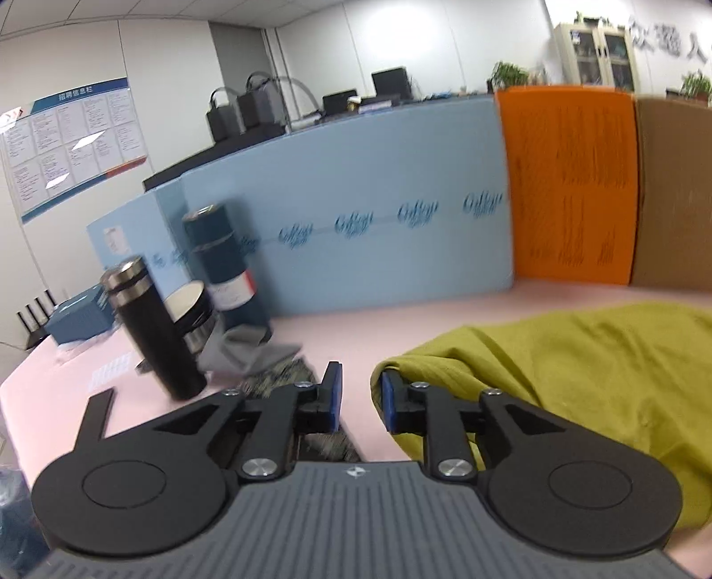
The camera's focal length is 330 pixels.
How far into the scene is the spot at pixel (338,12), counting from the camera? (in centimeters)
269.0
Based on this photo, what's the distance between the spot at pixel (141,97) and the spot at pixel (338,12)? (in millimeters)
2347
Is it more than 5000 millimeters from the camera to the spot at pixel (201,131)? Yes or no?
no
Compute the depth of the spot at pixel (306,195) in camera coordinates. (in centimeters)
42.3
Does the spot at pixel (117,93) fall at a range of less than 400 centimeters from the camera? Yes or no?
yes
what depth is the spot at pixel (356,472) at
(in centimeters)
6.1
